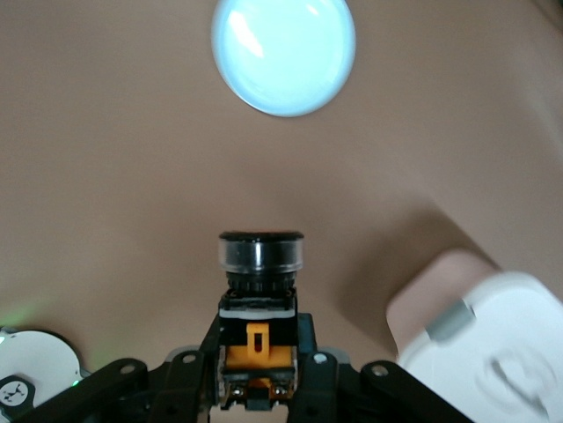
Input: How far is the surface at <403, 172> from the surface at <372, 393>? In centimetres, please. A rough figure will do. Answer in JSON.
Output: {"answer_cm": 49}
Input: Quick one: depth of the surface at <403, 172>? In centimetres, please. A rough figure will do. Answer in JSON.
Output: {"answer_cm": 55}
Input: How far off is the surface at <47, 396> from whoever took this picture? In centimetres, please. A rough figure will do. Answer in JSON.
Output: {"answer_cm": 56}
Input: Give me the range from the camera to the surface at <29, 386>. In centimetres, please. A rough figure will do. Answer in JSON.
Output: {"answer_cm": 55}
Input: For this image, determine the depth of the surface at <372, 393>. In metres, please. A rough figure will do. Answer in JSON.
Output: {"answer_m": 0.10}
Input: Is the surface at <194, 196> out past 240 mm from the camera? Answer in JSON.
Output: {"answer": true}
